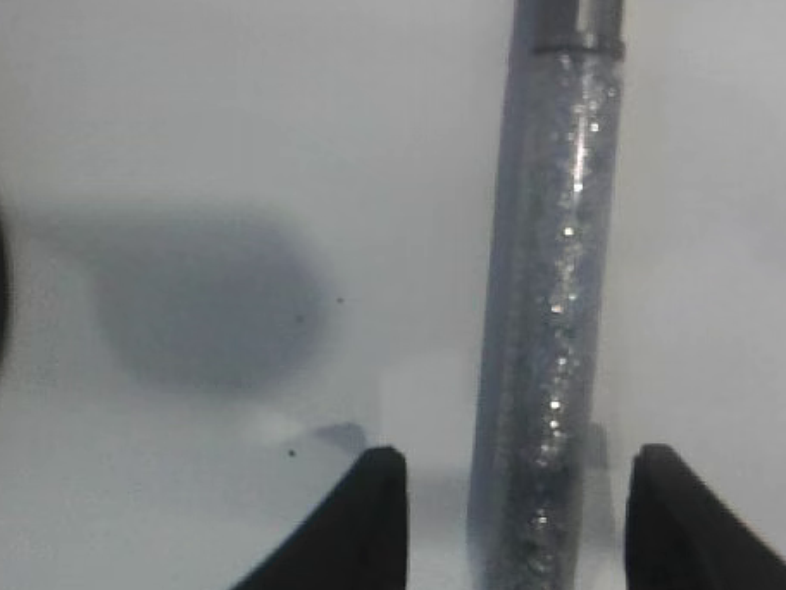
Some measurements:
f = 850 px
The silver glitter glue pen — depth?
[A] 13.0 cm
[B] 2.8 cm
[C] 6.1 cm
A
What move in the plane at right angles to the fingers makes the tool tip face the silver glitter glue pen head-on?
Right by 0.6 cm / up by 1.7 cm.
